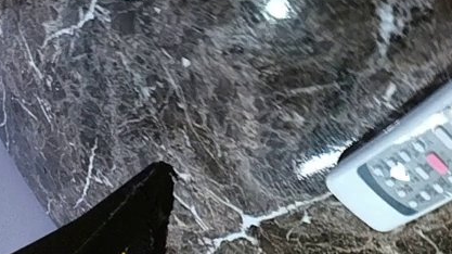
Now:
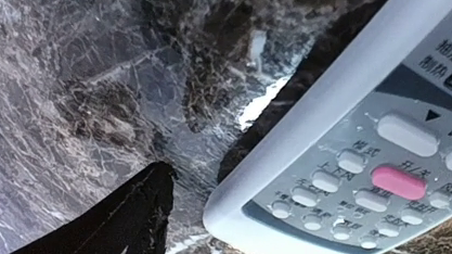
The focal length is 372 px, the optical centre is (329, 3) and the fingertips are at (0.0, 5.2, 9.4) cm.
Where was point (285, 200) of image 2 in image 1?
[382, 164]
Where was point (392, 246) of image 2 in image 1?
[424, 211]
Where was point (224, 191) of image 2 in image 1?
[350, 158]
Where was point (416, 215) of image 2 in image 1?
[441, 187]
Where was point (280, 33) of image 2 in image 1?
[402, 87]
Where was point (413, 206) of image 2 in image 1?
[440, 182]
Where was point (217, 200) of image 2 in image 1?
[343, 164]
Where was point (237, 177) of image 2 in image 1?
[363, 149]
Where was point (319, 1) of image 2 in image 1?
[421, 77]
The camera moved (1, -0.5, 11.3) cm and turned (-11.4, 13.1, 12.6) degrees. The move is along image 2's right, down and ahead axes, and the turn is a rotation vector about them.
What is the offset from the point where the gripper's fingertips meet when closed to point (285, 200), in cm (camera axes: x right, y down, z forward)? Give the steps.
Match in image 1: (382, 164)
Lens distortion: large, but it mostly cancels out here
Corrected for the turn = (382, 164) rotated by (11.4, -13.1, -12.6) degrees = (320, 76)
Disparity in y = 76 - 200 = -124 px
Pixels from centre = 76 - 3 = 73 px
Depth = (focal length · move down - pixels from centre · move ahead) / disparity = (372 · (-0.5) - 73 · 11.3) / (-124) = (-186 - 824.9) / (-124) = -1010.9 / (-124) = 8.2 cm
Right of the camera ≈ -1.1 cm
Down from the camera ≈ 4.8 cm
Offset = (right, down, depth) - fingertips = (-1.1, 4.8, 8.2) - (0.0, 5.2, 9.4) = (-1.1, -0.4, -1.2) cm
Would the fingertips close on that exact spot? yes
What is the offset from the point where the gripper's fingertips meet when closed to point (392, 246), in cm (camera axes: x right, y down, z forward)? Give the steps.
Match in image 1: (424, 211)
Lens distortion: large, but it mostly cancels out here
Corrected for the turn = (424, 211) rotated by (11.4, -13.1, -12.6) degrees = (364, 103)
Disparity in y = 103 - 246 = -143 px
Pixels from centre = 103 - 3 = 100 px
Depth = (focal length · move down - pixels from centre · move ahead) / disparity = (372 · (-0.5) - 100 · 11.3) / (-143) = (-186 - 1130) / (-143) = -1316 / (-143) = 9.2 cm
Right of the camera ≈ 1.9 cm
Down from the camera ≈ 7.2 cm
Offset = (right, down, depth) - fingertips = (1.9, 7.2, 9.2) - (0.0, 5.2, 9.4) = (1.9, 2.0, -0.2) cm
Would the fingertips close on that exact spot? maybe
